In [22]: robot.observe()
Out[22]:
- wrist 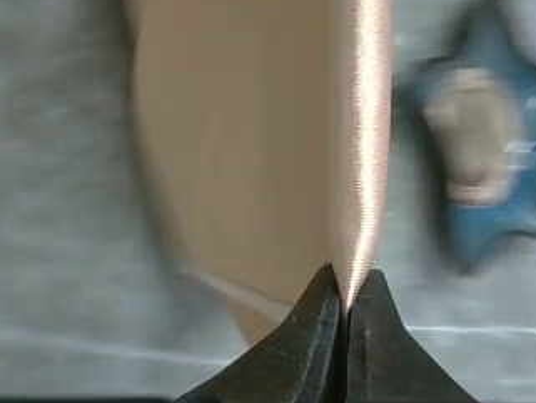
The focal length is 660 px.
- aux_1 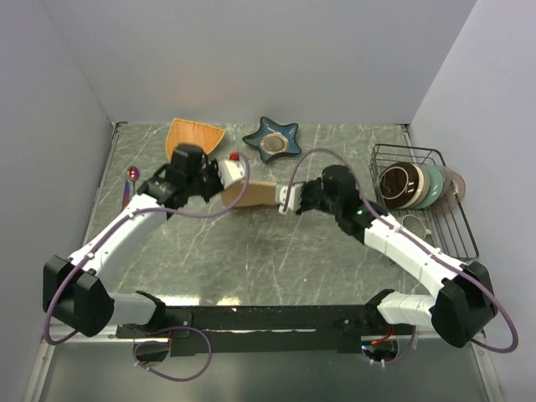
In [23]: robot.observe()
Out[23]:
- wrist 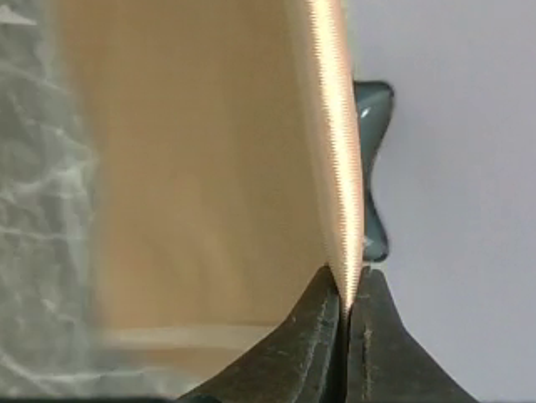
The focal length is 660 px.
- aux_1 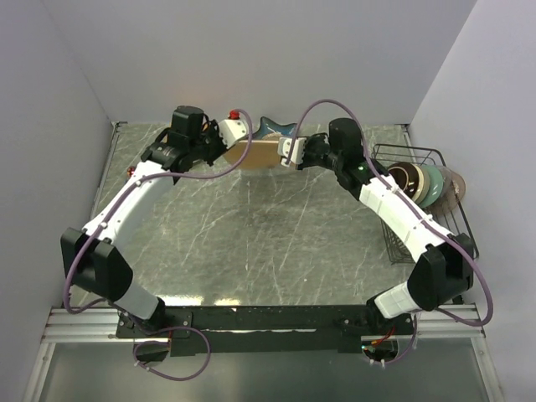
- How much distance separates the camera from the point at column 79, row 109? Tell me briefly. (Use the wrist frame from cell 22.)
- It's roughly 31.3 centimeters from the lens.
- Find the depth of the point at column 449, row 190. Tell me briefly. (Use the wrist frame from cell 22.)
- 45.9 centimeters from the camera.
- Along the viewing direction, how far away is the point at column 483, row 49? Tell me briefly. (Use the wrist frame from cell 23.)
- 47.5 centimeters or so.
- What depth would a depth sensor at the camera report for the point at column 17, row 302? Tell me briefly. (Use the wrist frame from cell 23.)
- 37.4 centimeters or so.
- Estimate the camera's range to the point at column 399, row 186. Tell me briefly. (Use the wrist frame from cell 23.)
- Its depth is about 55.1 centimeters.
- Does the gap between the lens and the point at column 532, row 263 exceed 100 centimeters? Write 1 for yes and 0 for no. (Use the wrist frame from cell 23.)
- 0
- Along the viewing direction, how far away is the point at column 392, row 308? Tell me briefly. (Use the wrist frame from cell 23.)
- Its depth is about 11.5 centimeters.
